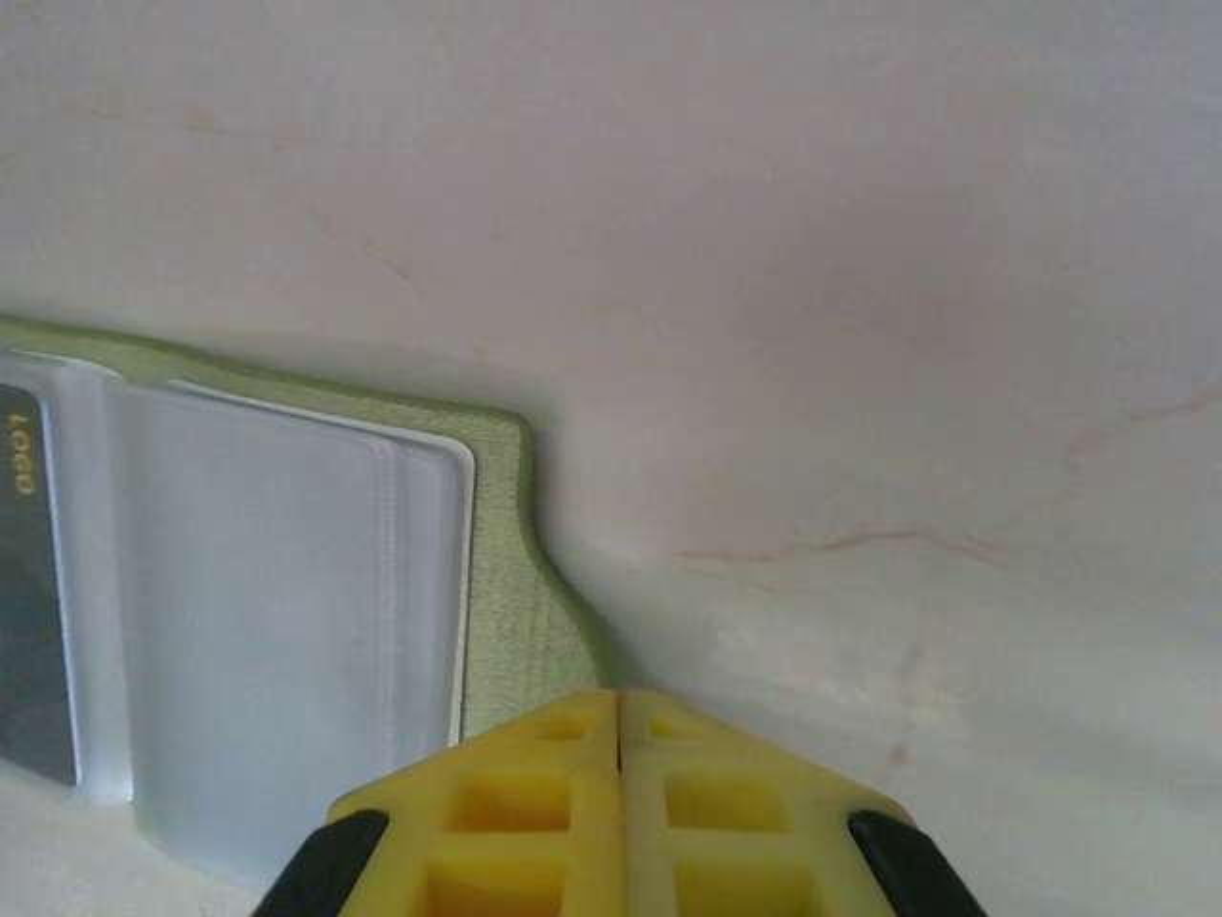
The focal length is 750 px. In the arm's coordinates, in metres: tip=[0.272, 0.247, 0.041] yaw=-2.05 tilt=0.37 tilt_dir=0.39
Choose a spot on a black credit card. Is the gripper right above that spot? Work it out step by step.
Black credit card: pixel (35, 715)
Going straight down, the gripper lands at: (667, 631)
Offset right in the image ≈ -0.143 m
Offset up in the image ≈ -0.039 m
Image right, in the arm's axes = (cos(yaw), sin(yaw)) = (cos(-2.05), sin(-2.05)) = (-0.461, -0.887)
Image up, in the arm's axes = (-sin(yaw), cos(yaw)) = (0.887, -0.461)
Move = offset right × image right + offset up × image up = -0.143 × (-0.461, -0.887) + (-0.039) × (0.887, -0.461) = (0.031, 0.145) m
Goal = tip + move = (0.272, 0.247) + (0.031, 0.145) = (0.303, 0.392) m
Length of the move = √(0.031² + 0.145²) = 0.148 m
Lined up (within 0.02 m)? 0.148 ≥ 0.02, so no
